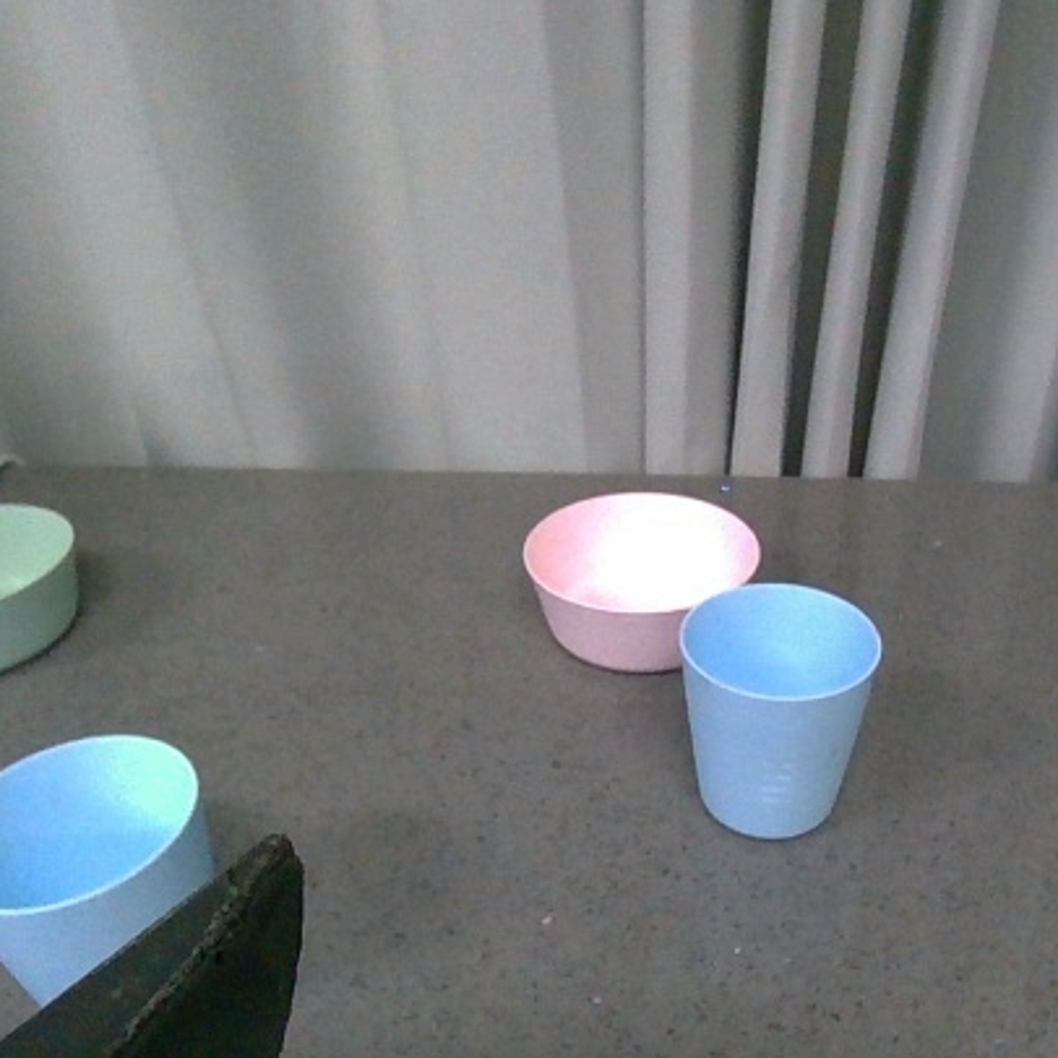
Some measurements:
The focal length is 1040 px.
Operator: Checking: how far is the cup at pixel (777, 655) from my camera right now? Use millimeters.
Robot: 436 mm
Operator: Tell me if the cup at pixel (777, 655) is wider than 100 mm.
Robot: no
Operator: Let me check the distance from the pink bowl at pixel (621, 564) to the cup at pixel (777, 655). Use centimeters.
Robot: 16.4 cm
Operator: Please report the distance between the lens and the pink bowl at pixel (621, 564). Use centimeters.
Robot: 57.8 cm
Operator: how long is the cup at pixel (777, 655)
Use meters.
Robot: 0.103 m
